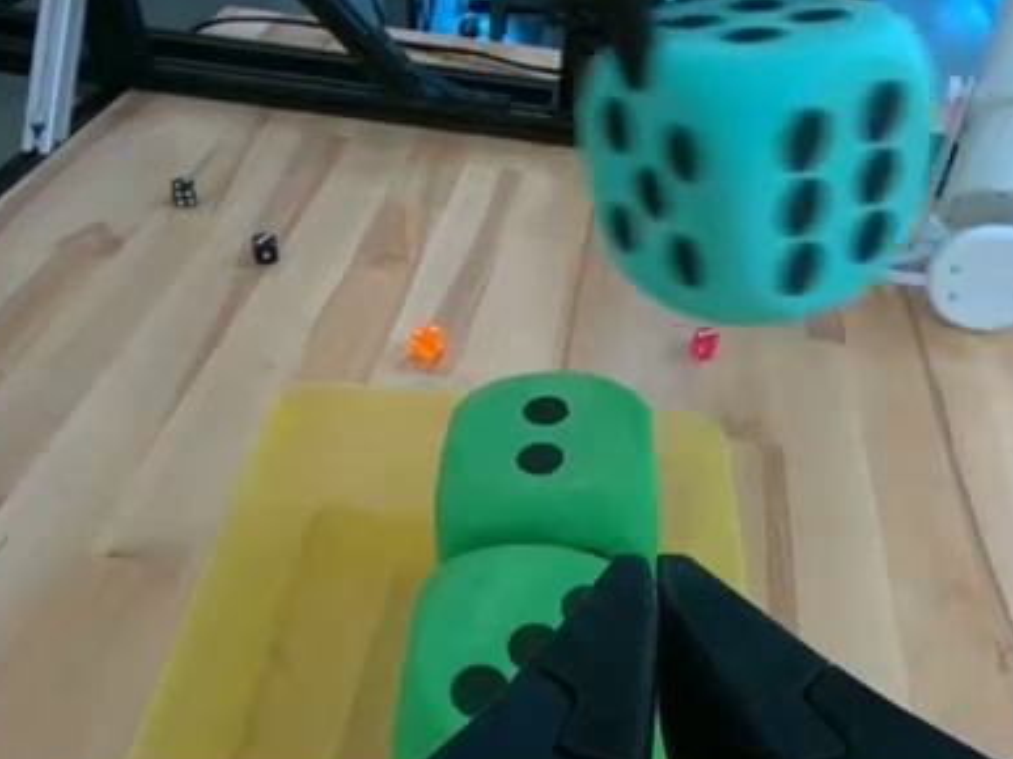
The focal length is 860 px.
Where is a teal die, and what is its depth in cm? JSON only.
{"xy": [760, 163], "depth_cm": 23.5}
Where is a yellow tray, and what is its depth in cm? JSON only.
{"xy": [276, 687], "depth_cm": 32.6}
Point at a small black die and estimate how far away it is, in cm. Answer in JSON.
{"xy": [265, 244], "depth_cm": 51.2}
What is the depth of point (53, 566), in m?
0.354
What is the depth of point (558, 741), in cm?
6.3
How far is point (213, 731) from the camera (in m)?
0.312
